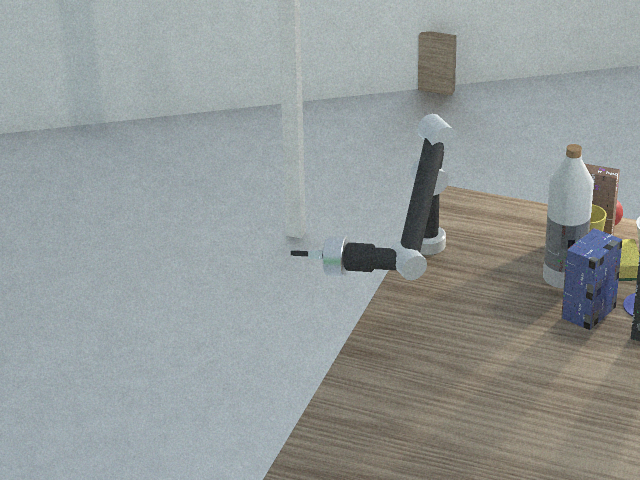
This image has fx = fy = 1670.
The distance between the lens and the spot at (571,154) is 3.31m.
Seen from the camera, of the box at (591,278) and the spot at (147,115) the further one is the spot at (147,115).
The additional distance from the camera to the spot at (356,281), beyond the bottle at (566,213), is 1.75m.
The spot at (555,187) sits 3.33m from the camera.
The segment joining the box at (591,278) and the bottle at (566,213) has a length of 0.16m.
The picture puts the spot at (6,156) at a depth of 5.75m.
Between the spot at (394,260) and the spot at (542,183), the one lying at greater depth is the spot at (542,183).
